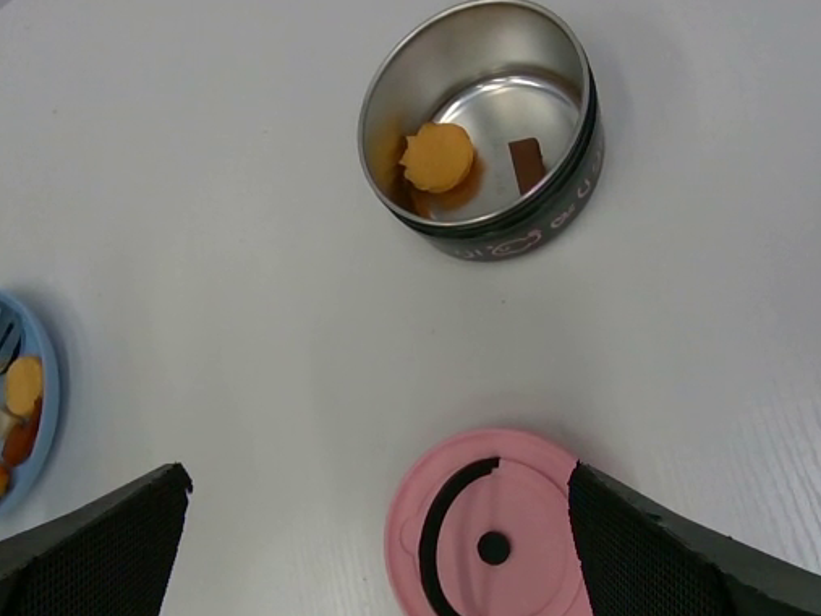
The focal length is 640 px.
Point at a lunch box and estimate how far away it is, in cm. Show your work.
Position in the image: (510, 57)
Endpoints: (417, 27), (554, 234)
Span in the image = √((554 - 417)² + (234 - 27)²) = 248 px
True span ≈ 12.8 cm
Depth = focal length × true span / span in the image = 640 × 12.8 / 248 = 33.0 cm
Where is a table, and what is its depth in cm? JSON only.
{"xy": [196, 234], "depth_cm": 46.2}
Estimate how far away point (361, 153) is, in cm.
32.9
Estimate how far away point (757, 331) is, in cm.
29.7
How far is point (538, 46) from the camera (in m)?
0.324
